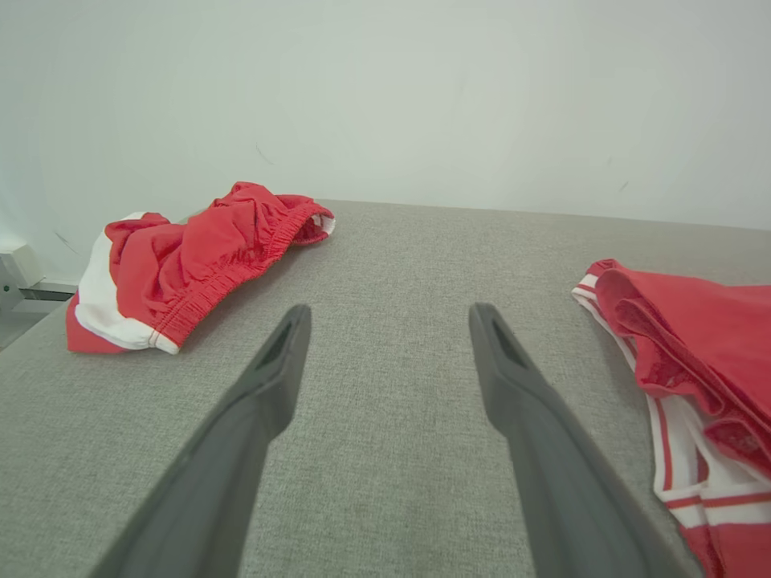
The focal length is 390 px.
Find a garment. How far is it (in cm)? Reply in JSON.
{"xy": [169, 267], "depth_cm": 26.8}
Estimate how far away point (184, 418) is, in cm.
21.9
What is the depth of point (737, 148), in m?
0.542
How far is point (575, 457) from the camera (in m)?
0.067
